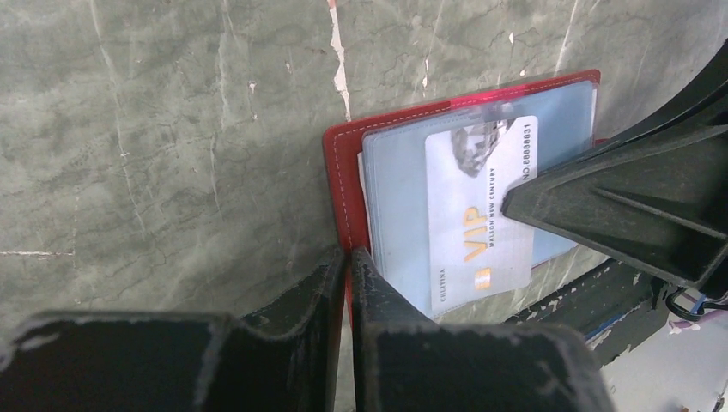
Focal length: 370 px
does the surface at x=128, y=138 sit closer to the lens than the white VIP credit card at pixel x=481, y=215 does Yes.
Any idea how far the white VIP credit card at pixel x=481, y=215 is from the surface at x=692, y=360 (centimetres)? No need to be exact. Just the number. 53
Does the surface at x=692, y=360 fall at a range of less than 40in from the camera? Yes.
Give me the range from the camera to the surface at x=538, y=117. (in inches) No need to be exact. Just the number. 7
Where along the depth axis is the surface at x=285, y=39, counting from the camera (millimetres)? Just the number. 116
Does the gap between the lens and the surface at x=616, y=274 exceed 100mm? Yes.
